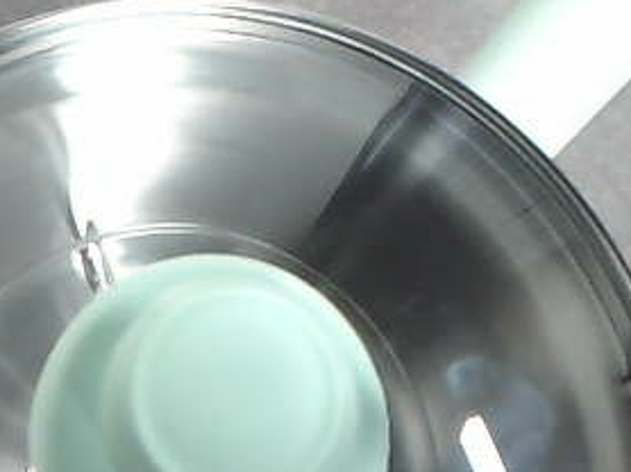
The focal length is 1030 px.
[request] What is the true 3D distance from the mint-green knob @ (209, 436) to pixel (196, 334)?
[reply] About 12 millimeters, straight-line.
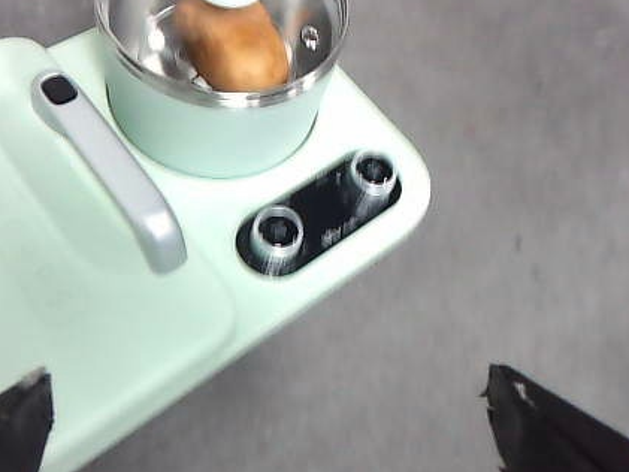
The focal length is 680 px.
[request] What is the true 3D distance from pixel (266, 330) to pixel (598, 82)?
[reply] About 419 millimeters, straight-line.
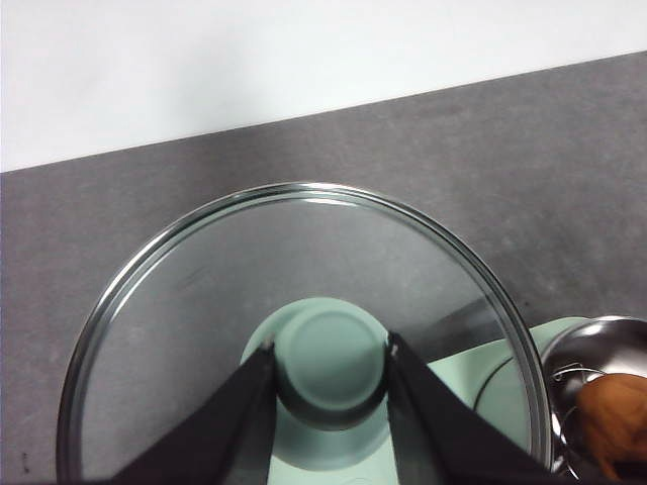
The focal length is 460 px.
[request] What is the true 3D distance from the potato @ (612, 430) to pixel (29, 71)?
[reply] About 510 millimeters, straight-line.
